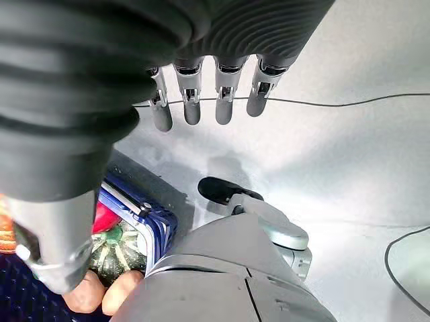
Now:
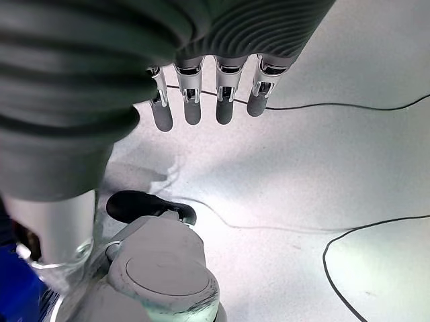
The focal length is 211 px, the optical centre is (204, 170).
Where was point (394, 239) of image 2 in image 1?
out of view
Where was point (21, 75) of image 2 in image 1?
on the gripper
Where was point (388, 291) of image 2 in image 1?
out of view
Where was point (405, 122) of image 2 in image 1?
out of view
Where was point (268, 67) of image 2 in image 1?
on the gripper
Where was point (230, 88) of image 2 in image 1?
on the gripper
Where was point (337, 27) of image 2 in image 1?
out of view
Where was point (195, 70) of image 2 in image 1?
on the gripper
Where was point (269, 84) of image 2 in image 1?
on the gripper
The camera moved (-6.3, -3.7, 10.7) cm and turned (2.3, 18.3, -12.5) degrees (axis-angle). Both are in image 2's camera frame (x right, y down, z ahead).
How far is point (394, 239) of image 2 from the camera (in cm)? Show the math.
Same point in image 1: out of view, so can't triangulate
Estimated depth ≈ 60.6 cm
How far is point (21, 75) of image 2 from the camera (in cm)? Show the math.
Same point in image 1: it moves with the camera, so can't triangulate
Estimated depth ≈ 3.9 cm
